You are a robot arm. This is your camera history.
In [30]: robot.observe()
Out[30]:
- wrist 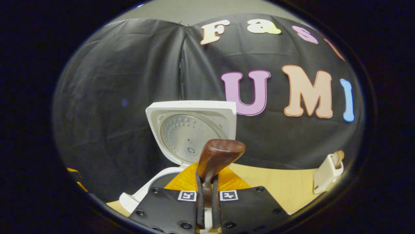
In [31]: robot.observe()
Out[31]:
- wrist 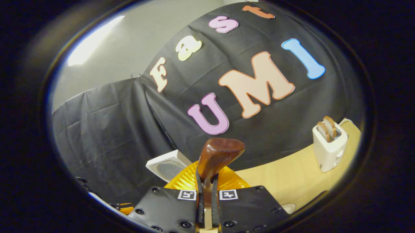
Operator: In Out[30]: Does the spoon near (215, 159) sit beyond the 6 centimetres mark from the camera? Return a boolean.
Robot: True
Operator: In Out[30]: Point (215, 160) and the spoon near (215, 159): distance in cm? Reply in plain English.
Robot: Roughly 0.2 centimetres in a straight line.
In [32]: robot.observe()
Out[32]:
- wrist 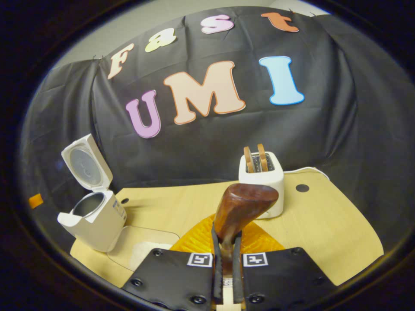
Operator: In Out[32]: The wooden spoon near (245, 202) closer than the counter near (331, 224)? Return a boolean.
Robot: True
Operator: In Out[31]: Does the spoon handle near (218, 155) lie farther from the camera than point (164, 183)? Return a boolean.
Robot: False
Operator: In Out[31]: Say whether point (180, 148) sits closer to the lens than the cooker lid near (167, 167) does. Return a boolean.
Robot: False
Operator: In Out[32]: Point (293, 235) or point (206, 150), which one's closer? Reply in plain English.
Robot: It looks like point (293, 235) is nearer.
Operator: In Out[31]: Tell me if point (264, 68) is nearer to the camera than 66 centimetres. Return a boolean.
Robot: True
